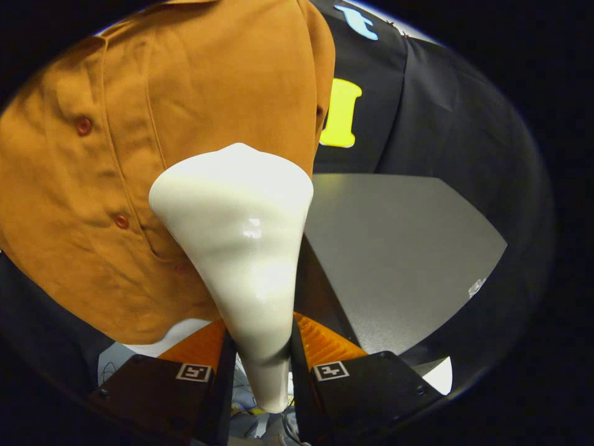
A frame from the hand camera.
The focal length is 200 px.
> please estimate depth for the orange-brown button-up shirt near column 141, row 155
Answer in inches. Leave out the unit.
4.0
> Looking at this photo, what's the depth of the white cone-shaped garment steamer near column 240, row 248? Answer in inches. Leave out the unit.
4.1
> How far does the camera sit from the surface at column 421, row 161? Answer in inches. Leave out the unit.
30.6
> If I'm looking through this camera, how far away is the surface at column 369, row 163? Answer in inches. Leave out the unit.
34.4
